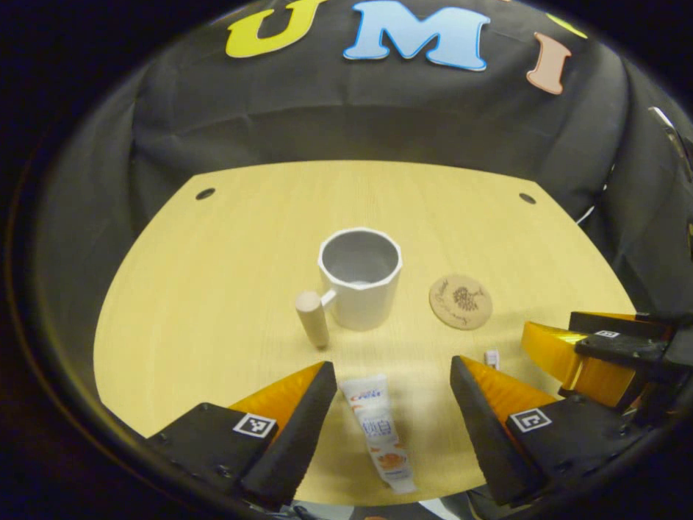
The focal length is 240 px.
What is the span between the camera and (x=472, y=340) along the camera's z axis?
20.5 cm

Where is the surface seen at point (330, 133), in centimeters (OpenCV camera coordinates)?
(-6.2, -39.9, 56.4)

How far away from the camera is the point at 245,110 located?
0.500 m

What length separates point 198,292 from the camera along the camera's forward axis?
0.864 ft

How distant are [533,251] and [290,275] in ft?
1.319

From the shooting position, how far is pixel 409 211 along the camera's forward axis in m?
0.401

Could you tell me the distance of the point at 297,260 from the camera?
0.305m

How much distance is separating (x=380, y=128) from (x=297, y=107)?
0.246m

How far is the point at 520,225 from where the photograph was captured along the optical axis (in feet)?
1.238

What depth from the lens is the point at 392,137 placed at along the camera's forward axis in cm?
55.9

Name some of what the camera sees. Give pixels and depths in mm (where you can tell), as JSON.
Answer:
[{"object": "worktop", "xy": [213, 289], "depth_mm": 267}, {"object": "coaster", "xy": [461, 301], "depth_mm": 243}, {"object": "cup", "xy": [360, 278]}, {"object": "toothpaste", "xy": [378, 429]}]

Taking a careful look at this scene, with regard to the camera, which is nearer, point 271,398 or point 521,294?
point 271,398

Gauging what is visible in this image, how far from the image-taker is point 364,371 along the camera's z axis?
194mm

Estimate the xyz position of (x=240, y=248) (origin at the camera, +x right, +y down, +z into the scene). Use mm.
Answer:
(-161, -19, 326)

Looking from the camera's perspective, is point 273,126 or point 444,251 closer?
point 444,251

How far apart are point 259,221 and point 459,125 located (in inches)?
22.96

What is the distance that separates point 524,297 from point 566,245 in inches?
10.43

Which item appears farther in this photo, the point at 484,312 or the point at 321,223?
the point at 321,223
